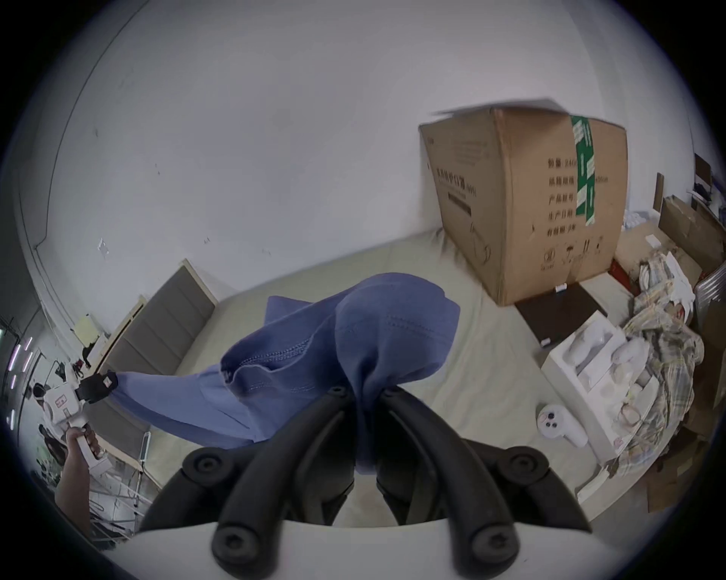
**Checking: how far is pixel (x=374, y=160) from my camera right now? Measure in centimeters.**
82.9

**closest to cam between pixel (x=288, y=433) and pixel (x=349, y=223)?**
pixel (x=288, y=433)

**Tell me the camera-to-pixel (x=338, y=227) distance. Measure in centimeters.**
102.1

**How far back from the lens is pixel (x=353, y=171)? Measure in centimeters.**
86.2

